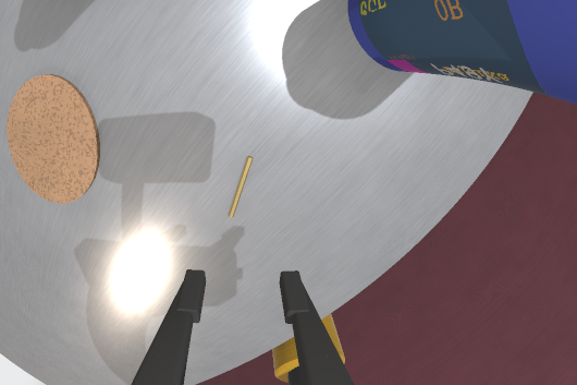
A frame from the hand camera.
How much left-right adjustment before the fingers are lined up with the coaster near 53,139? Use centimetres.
About 13.2 centimetres left, I think.
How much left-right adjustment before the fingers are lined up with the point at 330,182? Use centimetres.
About 5.7 centimetres right, I think.
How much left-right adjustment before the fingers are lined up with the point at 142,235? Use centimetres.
About 7.7 centimetres left, I think.
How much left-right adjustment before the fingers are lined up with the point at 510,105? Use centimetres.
About 24.2 centimetres right, I think.
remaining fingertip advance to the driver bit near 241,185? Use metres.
Estimated 0.065 metres.
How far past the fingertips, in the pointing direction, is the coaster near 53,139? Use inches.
Still 2.4 inches.
